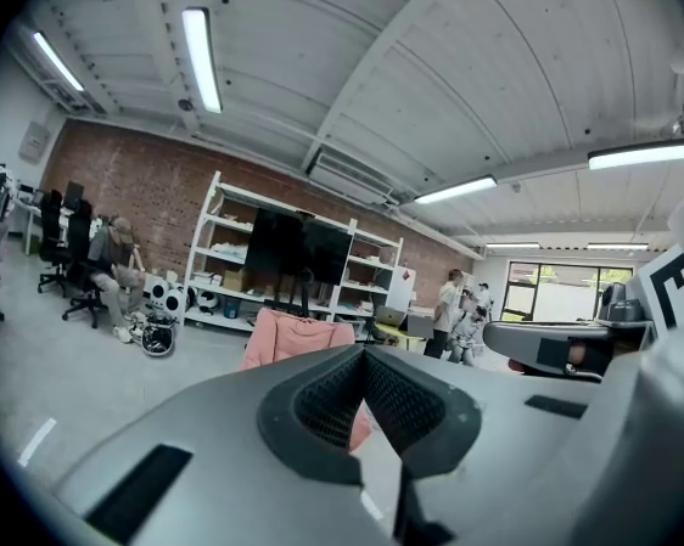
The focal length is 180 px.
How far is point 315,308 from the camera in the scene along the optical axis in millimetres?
2542

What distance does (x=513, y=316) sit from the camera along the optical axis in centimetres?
403.1

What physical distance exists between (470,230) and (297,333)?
13.927ft

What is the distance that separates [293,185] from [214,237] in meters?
1.474

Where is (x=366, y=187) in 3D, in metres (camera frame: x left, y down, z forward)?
(-0.370, -1.310, 2.612)

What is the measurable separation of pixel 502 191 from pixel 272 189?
3.507 m

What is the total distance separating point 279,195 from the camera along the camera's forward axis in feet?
8.937

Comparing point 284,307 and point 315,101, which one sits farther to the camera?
point 284,307

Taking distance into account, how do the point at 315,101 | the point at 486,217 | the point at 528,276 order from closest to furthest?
the point at 315,101 → the point at 486,217 → the point at 528,276

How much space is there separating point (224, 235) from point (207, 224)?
30.4 centimetres

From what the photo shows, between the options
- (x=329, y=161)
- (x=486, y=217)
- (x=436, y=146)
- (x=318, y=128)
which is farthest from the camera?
(x=486, y=217)

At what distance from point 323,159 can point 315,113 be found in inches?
25.51

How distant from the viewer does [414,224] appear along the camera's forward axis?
3.540 m

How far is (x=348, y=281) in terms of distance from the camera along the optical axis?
298.9 centimetres

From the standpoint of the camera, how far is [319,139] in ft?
5.872

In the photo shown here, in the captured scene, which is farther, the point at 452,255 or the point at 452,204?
the point at 452,255

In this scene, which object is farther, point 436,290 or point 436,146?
point 436,290

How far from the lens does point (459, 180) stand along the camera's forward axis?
2059 mm

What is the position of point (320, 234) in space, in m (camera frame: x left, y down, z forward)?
(0.264, -0.474, 2.205)

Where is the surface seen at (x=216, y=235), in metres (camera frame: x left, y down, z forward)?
(1.872, -0.520, 2.431)

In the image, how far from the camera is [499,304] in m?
4.339

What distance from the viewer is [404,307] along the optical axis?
3.262 m

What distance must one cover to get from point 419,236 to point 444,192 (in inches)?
84.27
